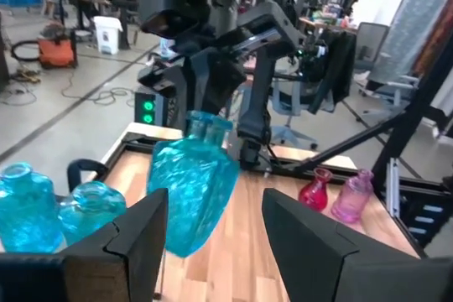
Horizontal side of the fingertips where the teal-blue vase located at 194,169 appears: left
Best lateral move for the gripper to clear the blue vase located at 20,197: right.
